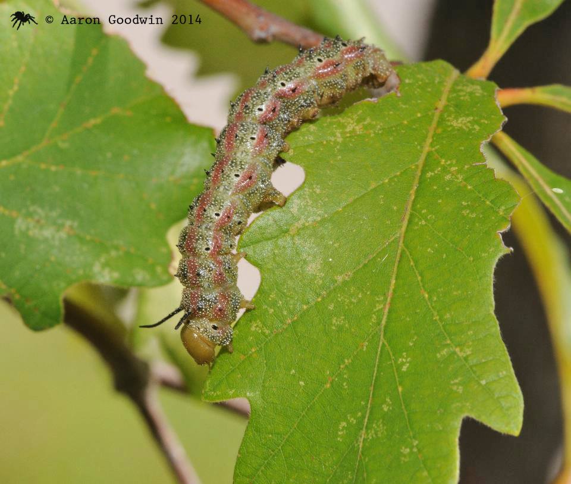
The distance between the lens and the green leaf at (377, 293) is 8.2cm.
In camera coordinates, the spot at (107, 131) has a depth of 9.7cm.
The estimated depth of the spot at (427, 305) from the camera is 8.1cm.
From the viewpoint of this photo, the spot at (0, 246) is 9.7cm away.
